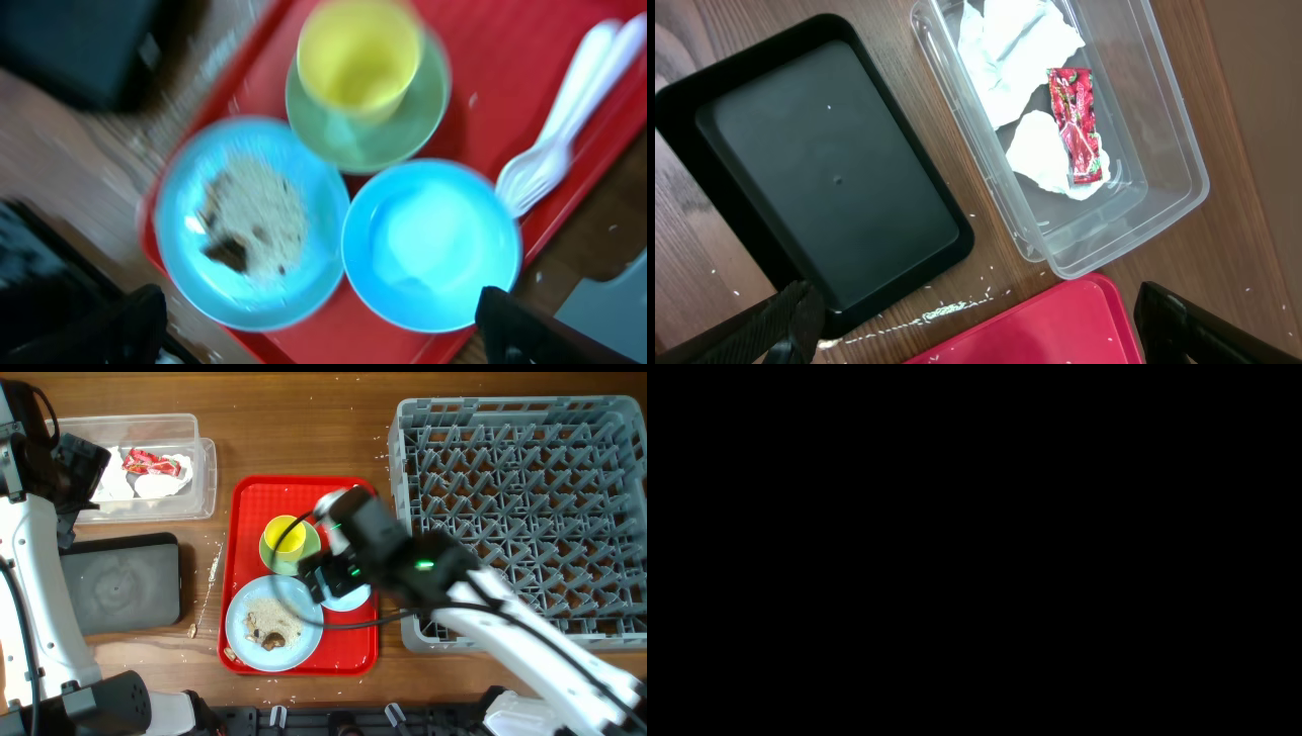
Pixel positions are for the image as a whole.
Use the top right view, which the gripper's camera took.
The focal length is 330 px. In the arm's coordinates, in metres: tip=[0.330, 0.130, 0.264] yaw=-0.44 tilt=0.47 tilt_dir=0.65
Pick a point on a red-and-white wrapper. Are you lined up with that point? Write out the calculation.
Red-and-white wrapper: at (1075, 127)
Spot straight below the gripper: (922, 201)
Offset right in the image ~ 0.170 m
Offset up in the image ~ 0.085 m
Image right, in the arm's axes = (cos(yaw), sin(yaw)) = (cos(-0.44), sin(-0.44)) = (0.905, -0.426)
Image up, in the arm's axes = (-sin(yaw), cos(yaw)) = (0.426, 0.905)
Move = offset right * image right + offset up * image up = 0.170 * (0.905, -0.426) + 0.085 * (0.426, 0.905) = (0.190, 0.005) m
New position = tip + move = (0.330, 0.130) + (0.190, 0.005) = (0.520, 0.135) m
Distance to move = sqrt(0.190**2 + 0.005**2) = 0.190 m
Lined up (within 0.02 m)? 0.190 >= 0.02, so no
